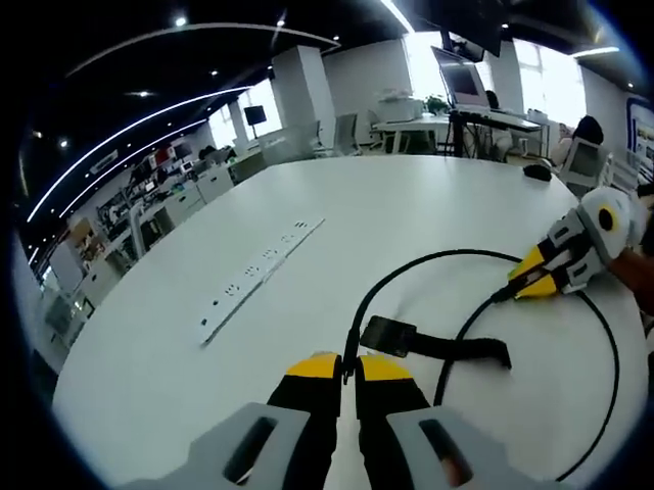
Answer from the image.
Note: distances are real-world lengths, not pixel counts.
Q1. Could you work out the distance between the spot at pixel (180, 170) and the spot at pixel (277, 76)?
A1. 118.6 inches

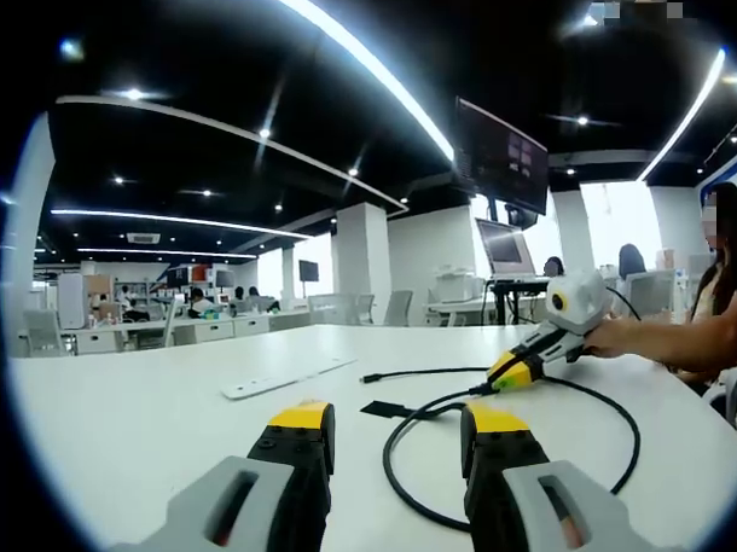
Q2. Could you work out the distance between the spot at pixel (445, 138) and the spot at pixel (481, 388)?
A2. 110.5 inches

